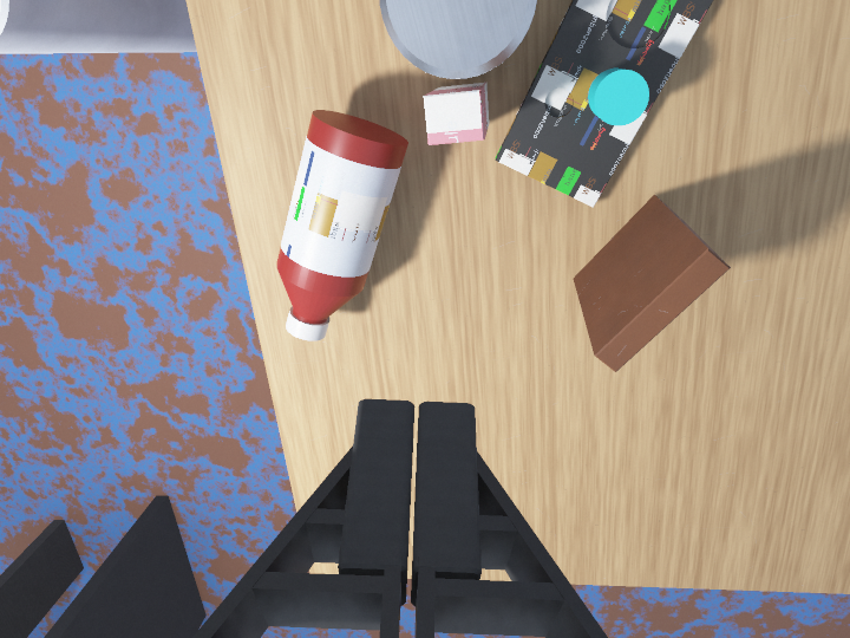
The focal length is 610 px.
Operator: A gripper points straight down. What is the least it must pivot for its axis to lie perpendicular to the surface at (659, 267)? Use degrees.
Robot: 90 deg
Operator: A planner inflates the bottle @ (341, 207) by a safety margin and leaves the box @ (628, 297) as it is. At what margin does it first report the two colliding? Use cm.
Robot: 13.9 cm
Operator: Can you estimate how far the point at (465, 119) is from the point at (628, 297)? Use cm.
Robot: 13.3 cm
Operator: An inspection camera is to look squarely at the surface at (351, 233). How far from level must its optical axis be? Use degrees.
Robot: 58 deg
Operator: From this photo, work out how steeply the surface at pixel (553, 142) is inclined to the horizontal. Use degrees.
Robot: 0 deg
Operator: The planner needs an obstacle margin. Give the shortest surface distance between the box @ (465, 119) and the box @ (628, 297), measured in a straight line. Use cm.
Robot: 11.6 cm
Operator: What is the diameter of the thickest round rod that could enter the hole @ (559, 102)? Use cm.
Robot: 1.8 cm
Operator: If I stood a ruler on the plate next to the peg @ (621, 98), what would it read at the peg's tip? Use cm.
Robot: 3.0 cm
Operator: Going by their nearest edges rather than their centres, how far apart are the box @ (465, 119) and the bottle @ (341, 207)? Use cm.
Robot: 2.1 cm
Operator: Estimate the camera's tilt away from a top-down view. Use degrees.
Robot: 25 deg
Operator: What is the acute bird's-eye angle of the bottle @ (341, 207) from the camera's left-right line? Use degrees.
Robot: 72 deg
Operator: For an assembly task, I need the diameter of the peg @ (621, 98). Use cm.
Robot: 3.1 cm
